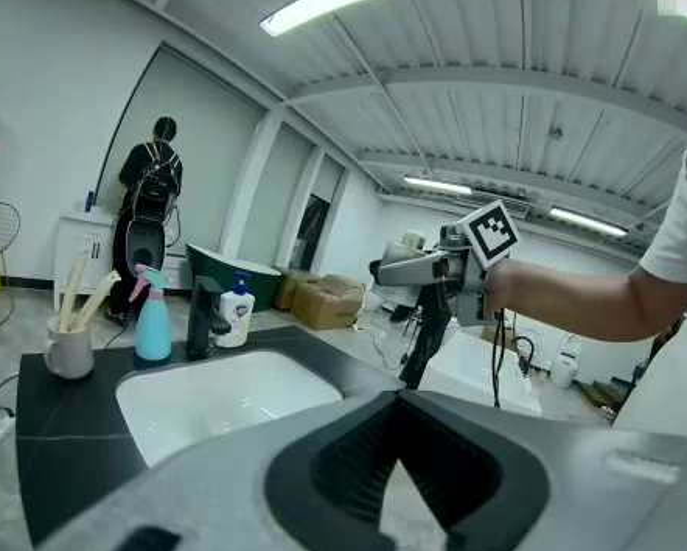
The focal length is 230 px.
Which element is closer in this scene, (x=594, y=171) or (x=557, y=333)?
(x=594, y=171)

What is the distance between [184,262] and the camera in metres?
2.662

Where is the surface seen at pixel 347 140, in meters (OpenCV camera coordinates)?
(0.006, -2.318, 3.761)

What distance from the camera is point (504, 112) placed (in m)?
1.752

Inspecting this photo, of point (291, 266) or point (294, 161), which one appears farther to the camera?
point (291, 266)

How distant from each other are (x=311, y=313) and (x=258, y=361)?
249.6 cm

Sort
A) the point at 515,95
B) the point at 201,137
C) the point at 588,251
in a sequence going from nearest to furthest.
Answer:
the point at 515,95
the point at 201,137
the point at 588,251

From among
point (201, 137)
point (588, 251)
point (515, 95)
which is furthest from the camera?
point (588, 251)

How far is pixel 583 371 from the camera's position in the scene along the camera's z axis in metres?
2.908

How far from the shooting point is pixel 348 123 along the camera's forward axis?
128.41 inches

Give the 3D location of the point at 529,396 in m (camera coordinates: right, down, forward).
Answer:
(1.176, 0.801, 1.122)

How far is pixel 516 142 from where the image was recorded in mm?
2069

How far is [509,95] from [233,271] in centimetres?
329.6

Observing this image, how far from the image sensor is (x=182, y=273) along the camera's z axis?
2671 mm

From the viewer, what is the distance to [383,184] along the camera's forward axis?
4763mm

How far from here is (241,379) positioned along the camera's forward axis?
513 millimetres

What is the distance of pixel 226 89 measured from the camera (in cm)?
243.3

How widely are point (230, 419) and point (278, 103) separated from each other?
373.1 centimetres

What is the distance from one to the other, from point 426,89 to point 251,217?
9.125ft

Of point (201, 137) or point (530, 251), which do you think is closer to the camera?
point (201, 137)

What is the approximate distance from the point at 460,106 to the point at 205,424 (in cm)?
303.2

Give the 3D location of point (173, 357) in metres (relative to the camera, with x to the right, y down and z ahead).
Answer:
(-0.399, 0.183, 0.485)

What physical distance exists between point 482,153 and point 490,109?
3.024 feet
